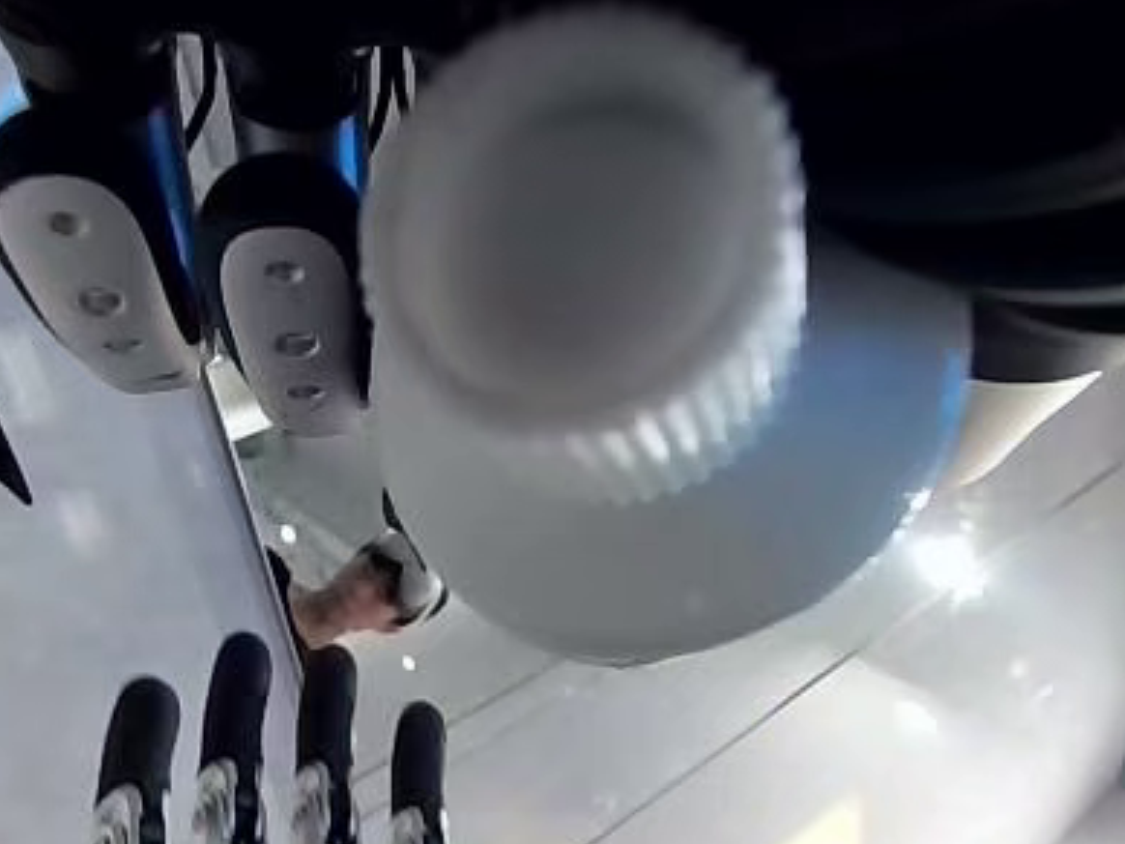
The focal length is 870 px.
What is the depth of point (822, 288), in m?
0.06
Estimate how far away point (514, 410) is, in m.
0.06
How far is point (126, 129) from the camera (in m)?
0.08
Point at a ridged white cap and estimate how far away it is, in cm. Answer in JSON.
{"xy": [584, 250], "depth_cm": 6.2}
